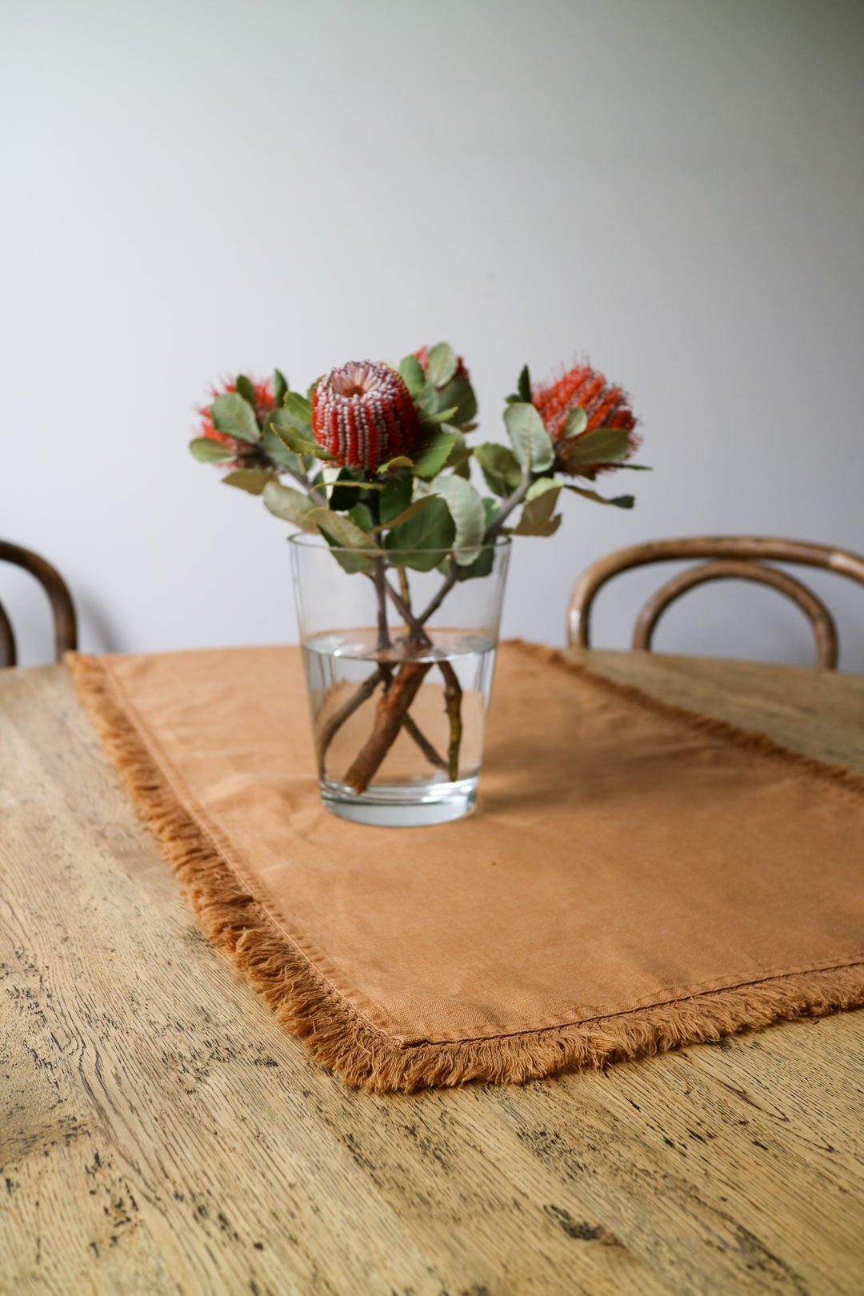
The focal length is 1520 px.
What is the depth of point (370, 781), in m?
0.885
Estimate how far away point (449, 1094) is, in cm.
64.7
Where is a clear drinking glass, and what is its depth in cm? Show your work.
Pixel: (397, 674)
Endpoints: (394, 550), (402, 825)
Size in the image = sqrt((402 - 394)^2 + (825 - 550)^2) = 275 px
Real size ≈ 16.0 cm
Depth = focal length * real size / size in the image = 1520 * 16.0 / 275 = 88.4 cm
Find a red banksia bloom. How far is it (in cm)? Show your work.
Pixel: (595, 407)
Endpoints: (561, 374), (614, 467)
Size in the image = sqrt((614 - 561)^2 + (467 - 374)^2) = 107 px
Real size ≈ 5.9 cm
Depth = focal length * real size / size in the image = 1520 * 5.9 / 107 = 83.8 cm
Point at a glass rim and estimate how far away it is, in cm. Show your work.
Pixel: (326, 547)
Endpoints: (288, 542), (508, 547)
Size in the image = sqrt((508 - 288)^2 + (547 - 542)^2) = 220 px
Real size ≈ 12.8 cm
Depth = focal length * real size / size in the image = 1520 * 12.8 / 220 = 88.4 cm
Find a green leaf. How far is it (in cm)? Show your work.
Pixel: (464, 518)
Endpoints: (454, 474), (473, 562)
Size in the image = sqrt((473 - 454)^2 + (562 - 474)^2) = 90 px
Real size ≈ 5.0 cm
Depth = focal length * real size / size in the image = 1520 * 5.0 / 90 = 84.4 cm
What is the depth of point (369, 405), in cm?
79.5
